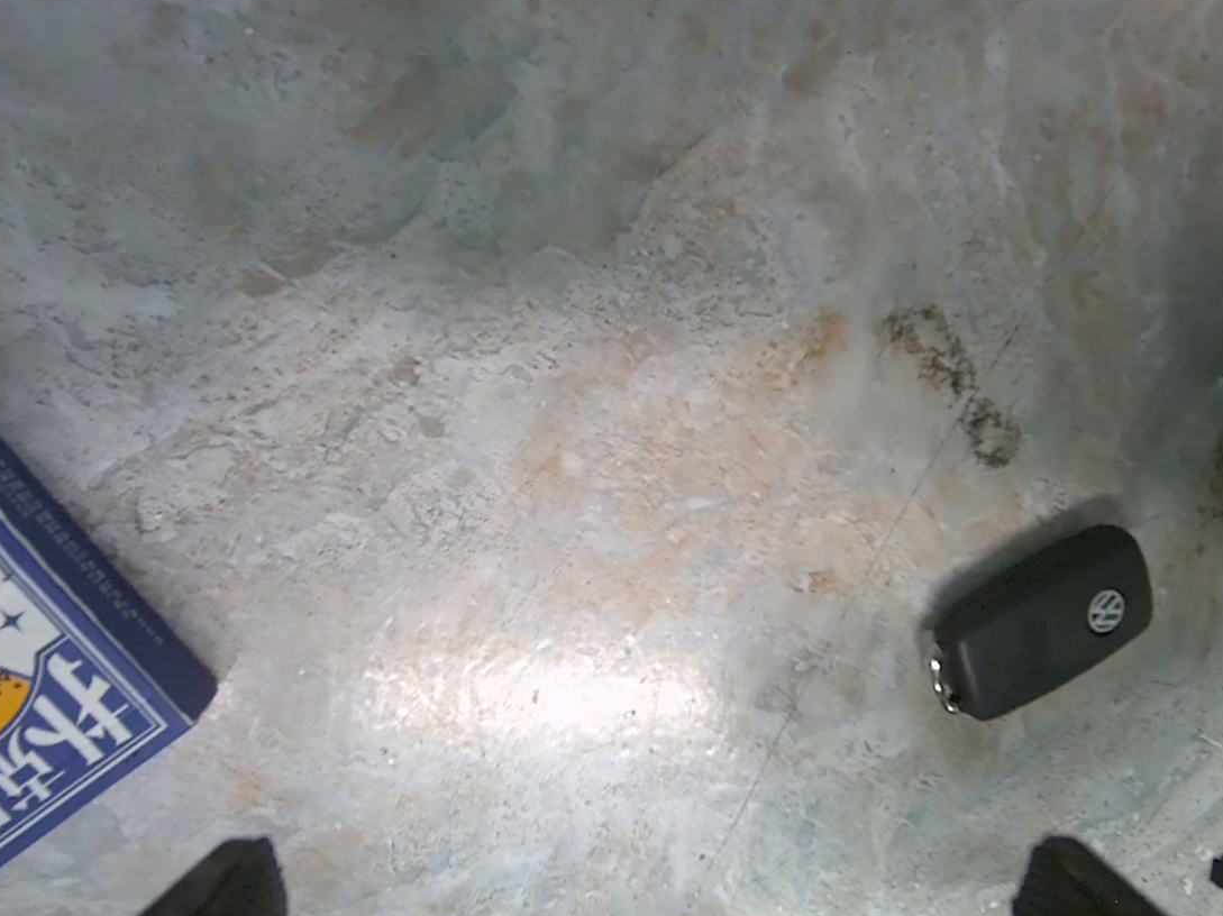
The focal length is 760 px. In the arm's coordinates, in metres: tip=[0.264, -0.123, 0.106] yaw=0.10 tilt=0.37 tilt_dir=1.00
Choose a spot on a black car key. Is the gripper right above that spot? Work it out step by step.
Black car key: pixel (1064, 607)
Going straight down, the gripper lands at: (552, 583)
Gap right in the image: about 0.138 m
Gap up in the image: about -0.014 m
Image right, in the arm's axes = (cos(yaw), sin(yaw)) = (cos(0.10), sin(0.10)) = (0.995, 0.100)
Image up, in the arm's axes = (-sin(yaw), cos(yaw)) = (-0.100, 0.995)
Move = gap right * image right + gap up * image up = 0.138 * (0.995, 0.100) + (-0.014) * (-0.100, 0.995) = (0.139, 0.000) m
New position = tip + move = (0.264, -0.123) + (0.139, 0.000) = (0.403, -0.123) m
Distance to move = sqrt(0.139^2 + 0.000^2) = 0.139 m
Lined up (within 0.02 m)? 0.139 >= 0.02, so no
